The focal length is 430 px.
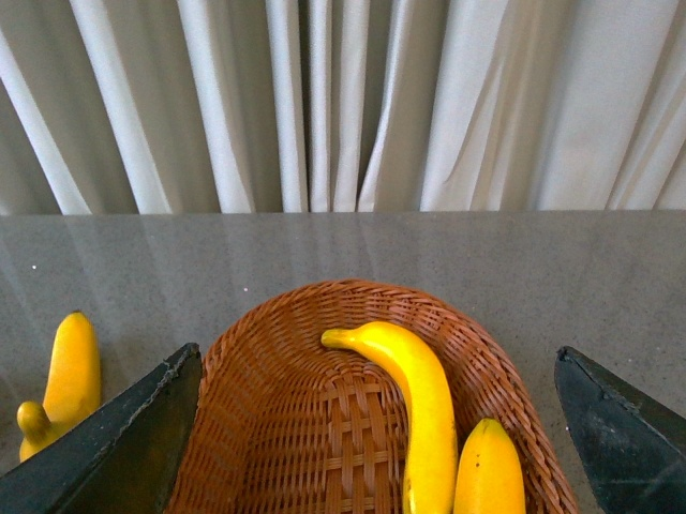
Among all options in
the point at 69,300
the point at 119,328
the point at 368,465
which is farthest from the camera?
the point at 69,300

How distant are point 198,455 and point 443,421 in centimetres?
16.0

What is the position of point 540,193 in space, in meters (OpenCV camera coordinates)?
(0.303, -0.105, 0.651)

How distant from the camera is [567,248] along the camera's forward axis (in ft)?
1.83

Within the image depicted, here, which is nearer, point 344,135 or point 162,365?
point 162,365

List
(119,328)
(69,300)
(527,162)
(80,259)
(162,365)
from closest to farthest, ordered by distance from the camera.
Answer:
1. (162,365)
2. (119,328)
3. (69,300)
4. (80,259)
5. (527,162)

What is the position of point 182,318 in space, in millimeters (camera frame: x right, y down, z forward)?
(-171, 61, 454)

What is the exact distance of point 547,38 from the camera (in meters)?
0.52

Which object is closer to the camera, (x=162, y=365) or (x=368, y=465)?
(x=162, y=365)

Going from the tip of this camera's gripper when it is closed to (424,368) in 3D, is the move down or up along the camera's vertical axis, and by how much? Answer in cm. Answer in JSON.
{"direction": "down", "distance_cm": 5.8}

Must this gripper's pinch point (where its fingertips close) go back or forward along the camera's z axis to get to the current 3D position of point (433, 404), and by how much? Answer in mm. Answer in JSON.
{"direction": "forward", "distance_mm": 194}

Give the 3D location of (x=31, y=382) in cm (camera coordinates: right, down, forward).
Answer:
(-28.3, 11.0, 38.3)

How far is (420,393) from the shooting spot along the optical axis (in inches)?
11.97

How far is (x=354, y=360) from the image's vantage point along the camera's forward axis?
0.38 m

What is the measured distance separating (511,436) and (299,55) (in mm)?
473

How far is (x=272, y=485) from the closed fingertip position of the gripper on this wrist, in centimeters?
23.5

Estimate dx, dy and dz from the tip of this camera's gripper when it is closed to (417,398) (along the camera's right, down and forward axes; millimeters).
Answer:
(45, 74, 201)

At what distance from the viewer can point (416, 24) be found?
1.668ft

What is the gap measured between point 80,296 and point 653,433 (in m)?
0.55

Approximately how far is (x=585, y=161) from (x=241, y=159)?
487 millimetres

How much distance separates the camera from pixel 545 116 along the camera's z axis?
59.1 centimetres

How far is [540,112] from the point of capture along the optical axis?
58.7 cm

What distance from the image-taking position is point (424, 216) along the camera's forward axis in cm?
63.7

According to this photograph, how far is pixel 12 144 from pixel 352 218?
1.654 ft

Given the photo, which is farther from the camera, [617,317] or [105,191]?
[105,191]

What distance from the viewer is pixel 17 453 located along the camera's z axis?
0.33 meters

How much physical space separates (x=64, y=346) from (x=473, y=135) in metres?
0.52
